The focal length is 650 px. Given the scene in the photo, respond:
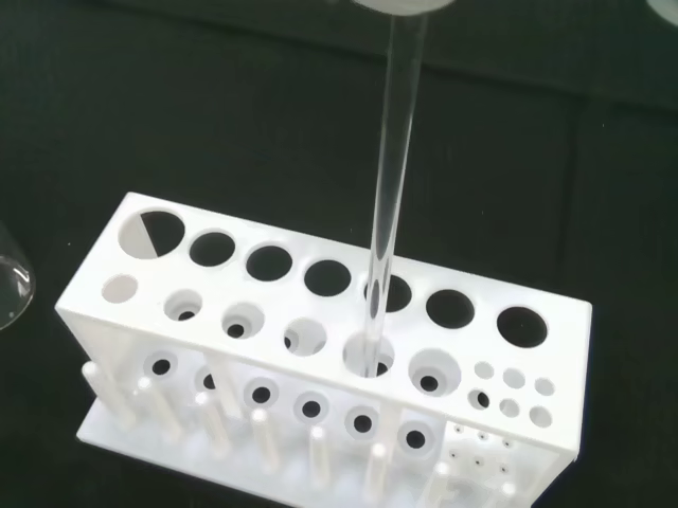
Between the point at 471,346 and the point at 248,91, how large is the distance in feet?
1.01

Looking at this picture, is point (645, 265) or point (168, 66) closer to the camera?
point (645, 265)

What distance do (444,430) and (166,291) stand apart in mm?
160

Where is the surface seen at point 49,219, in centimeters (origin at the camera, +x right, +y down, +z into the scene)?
(-19.4, -2.3, 43.2)

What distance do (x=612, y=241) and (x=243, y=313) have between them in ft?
0.85

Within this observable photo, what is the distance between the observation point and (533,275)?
1.346 ft

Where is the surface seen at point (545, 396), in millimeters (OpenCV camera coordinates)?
(83, 58, 268)

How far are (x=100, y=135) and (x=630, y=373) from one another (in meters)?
0.39

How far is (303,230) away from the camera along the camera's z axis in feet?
1.41

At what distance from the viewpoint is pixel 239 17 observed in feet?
1.83

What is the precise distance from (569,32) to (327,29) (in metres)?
0.20

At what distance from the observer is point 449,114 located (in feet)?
1.62

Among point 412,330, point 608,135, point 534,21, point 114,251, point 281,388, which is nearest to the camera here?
point 412,330

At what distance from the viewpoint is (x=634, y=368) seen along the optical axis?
14.75 inches

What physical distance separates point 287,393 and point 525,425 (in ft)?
0.46

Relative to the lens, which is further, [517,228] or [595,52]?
[595,52]

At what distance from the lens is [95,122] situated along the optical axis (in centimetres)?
48.4

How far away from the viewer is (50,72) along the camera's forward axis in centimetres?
51.5

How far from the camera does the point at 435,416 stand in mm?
267

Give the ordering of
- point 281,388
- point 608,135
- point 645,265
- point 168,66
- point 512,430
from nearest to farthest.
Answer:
point 512,430, point 281,388, point 645,265, point 608,135, point 168,66

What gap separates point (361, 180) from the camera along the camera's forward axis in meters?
0.46

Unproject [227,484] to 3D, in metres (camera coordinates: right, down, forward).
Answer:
(-0.058, 0.117, 0.331)

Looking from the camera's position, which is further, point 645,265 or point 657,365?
point 645,265
